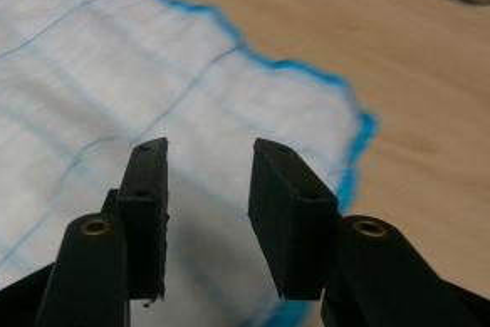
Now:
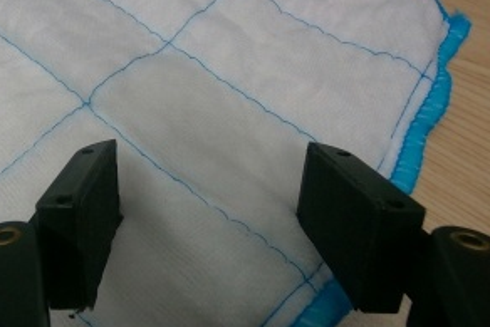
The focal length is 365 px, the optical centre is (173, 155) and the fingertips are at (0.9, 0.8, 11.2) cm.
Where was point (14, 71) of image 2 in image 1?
[21, 145]
